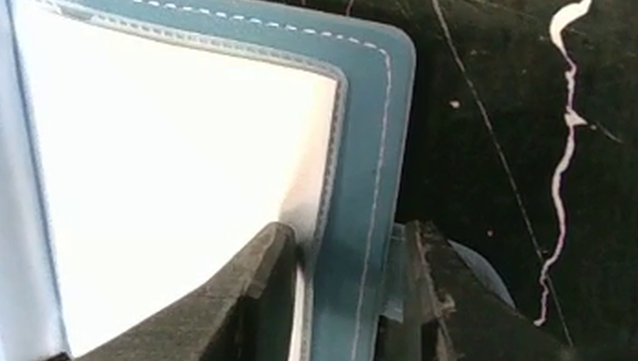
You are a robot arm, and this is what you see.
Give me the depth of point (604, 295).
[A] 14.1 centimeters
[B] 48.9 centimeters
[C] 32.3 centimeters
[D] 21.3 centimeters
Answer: [A] 14.1 centimeters
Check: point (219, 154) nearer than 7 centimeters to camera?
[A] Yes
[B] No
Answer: [B] No
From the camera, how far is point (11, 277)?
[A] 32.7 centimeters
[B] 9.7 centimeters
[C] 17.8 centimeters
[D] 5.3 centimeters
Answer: [C] 17.8 centimeters
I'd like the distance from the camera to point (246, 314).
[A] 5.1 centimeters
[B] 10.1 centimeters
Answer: [B] 10.1 centimeters
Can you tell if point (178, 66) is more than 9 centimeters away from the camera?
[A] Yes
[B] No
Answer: [A] Yes
